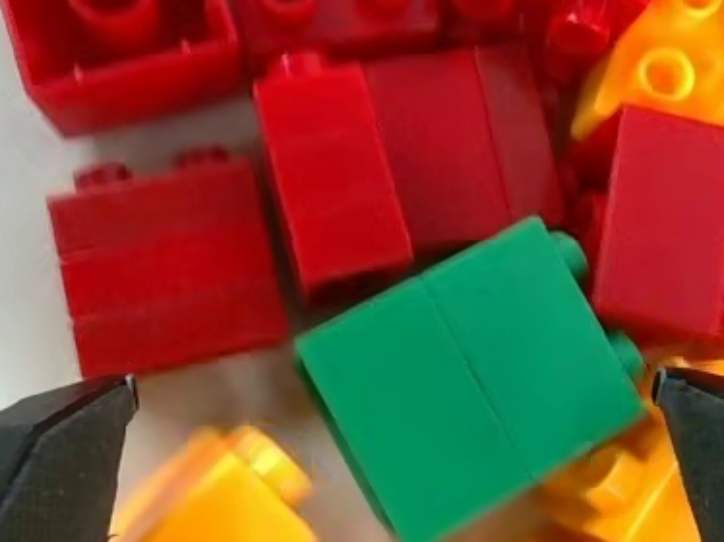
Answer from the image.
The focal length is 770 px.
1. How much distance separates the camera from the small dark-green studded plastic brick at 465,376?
Roughly 0.101 metres from the viewpoint.
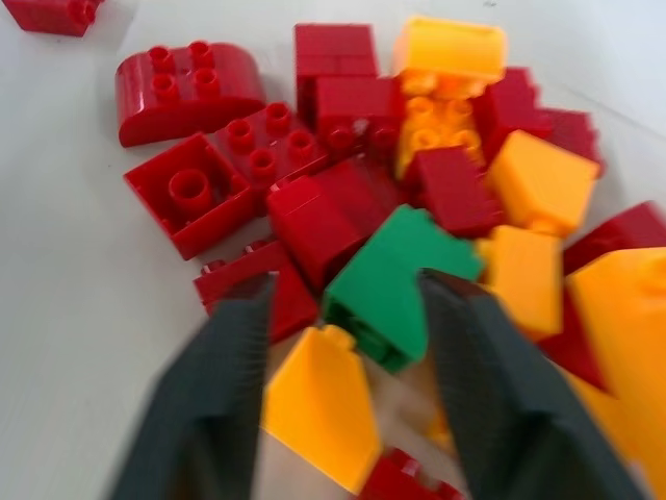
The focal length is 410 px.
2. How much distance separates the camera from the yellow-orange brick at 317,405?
Roughly 0.105 metres from the viewpoint.
